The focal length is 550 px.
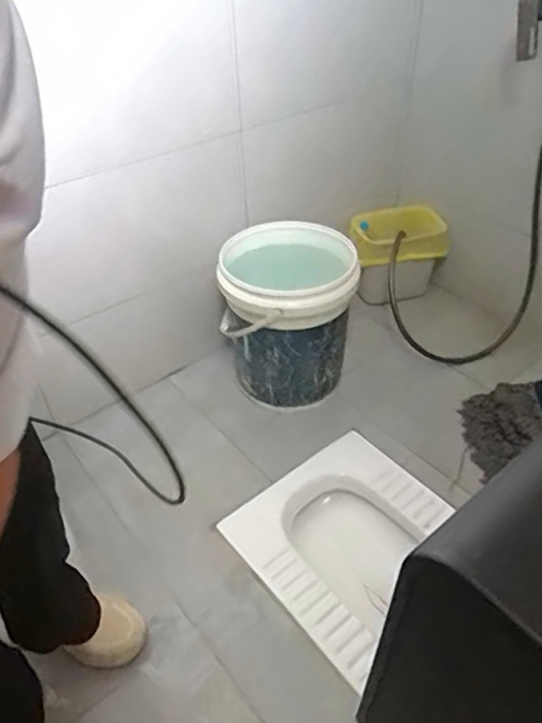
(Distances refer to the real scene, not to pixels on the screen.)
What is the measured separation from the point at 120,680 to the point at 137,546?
246 millimetres

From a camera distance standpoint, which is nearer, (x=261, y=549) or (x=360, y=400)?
(x=261, y=549)

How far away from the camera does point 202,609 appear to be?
3.279 ft

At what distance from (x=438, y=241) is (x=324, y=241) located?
418mm

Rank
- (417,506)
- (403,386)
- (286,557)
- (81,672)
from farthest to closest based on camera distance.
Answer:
(403,386), (417,506), (286,557), (81,672)

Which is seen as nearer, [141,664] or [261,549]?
[141,664]

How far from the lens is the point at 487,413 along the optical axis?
4.200 feet

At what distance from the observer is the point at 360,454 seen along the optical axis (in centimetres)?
125.2

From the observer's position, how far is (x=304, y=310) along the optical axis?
1.132m

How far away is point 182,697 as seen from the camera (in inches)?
35.03

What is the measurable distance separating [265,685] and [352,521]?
36.1 cm

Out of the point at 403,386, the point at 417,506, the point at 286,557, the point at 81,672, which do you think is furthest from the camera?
the point at 403,386

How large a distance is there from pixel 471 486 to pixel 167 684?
0.695m

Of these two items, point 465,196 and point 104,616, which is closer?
point 104,616

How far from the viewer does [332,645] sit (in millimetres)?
934

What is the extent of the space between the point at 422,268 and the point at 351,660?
47.13 inches

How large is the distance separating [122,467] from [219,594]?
1.160ft

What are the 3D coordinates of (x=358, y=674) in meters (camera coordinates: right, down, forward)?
(0.141, 0.504, 0.888)

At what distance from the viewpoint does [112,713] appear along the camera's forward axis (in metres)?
0.875

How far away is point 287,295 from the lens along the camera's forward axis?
1.123 metres

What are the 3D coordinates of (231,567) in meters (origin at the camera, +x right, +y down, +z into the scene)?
(-0.076, 0.394, 1.056)

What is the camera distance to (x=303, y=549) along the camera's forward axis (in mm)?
1117

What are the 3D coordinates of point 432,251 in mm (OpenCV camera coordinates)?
(445, -304, 1525)
